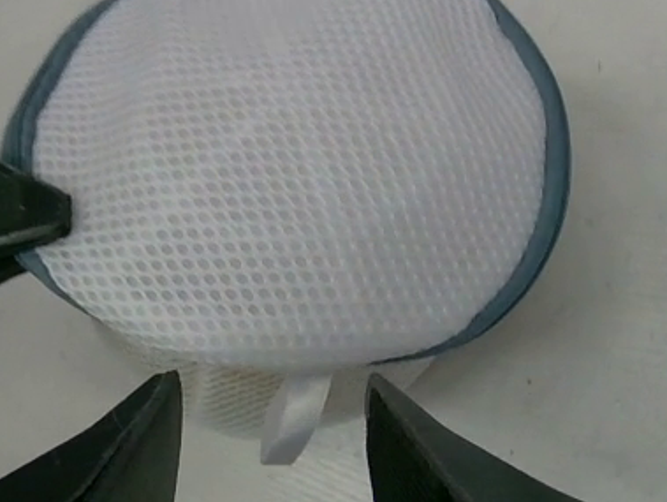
Looking at this photo, what's the depth of the spot at (474, 55)?
A) 219 millimeters B) 117 millimeters C) 761 millimeters D) 408 millimeters
A)
Can you measure the bag at (296, 141) to the spot at (511, 272)?
A) 39 millimeters B) 72 millimeters
B)
Distance of the spot at (643, 20) from the lens?
A) 200 millimeters B) 292 millimeters C) 94 millimeters D) 137 millimeters
B)
Compare the depth of the spot at (157, 425) and the bag at (296, 141). Which is farther?
A) the bag at (296, 141) B) the spot at (157, 425)
A)
